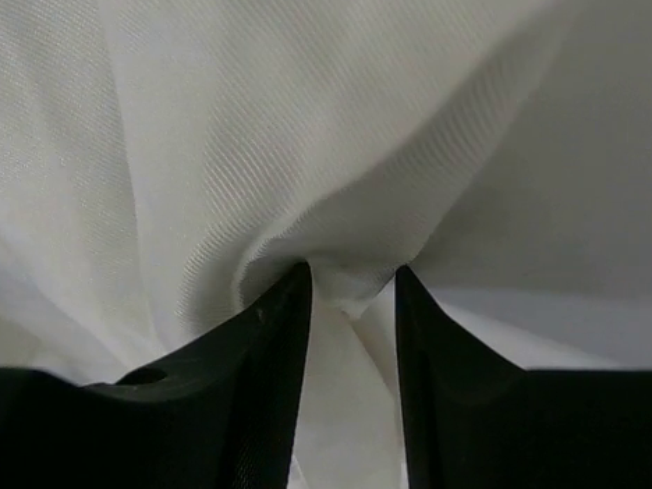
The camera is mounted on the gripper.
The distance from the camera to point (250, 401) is 0.079 m.
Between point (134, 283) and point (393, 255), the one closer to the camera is point (393, 255).
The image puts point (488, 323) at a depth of 0.146 m.
